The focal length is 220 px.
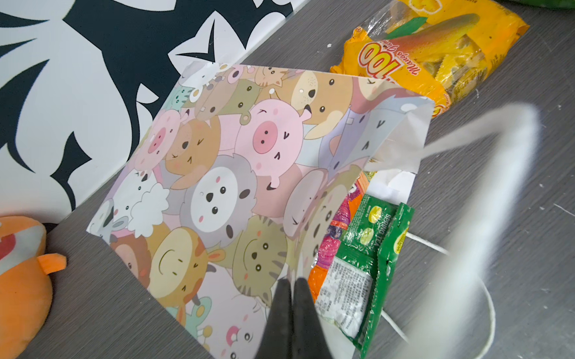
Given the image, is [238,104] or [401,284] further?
[401,284]

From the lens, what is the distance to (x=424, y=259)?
231 mm

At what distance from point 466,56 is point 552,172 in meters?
0.136

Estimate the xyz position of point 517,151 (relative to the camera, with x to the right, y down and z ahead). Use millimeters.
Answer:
(243, -28, 227)

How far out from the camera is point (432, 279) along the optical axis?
0.738 feet

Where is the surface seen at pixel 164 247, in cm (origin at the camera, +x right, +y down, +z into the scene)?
(-11.2, 5.8, 20.7)

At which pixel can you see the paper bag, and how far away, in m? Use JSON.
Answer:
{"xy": [227, 169], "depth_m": 0.196}

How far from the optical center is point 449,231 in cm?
23.0

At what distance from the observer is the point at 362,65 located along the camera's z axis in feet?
0.855

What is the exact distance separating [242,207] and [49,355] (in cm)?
42.1

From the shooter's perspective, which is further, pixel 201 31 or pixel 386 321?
pixel 201 31

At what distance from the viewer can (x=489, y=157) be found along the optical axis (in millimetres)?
234

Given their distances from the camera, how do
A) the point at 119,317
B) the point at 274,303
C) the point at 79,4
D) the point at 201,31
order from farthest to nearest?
the point at 201,31 → the point at 119,317 → the point at 79,4 → the point at 274,303

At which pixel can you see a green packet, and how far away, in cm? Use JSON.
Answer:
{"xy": [370, 251], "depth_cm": 23.4}

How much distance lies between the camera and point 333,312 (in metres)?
0.219

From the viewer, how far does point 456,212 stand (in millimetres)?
232

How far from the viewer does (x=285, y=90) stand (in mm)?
183

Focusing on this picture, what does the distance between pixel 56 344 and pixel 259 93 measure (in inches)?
18.31

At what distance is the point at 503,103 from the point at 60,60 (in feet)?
1.838
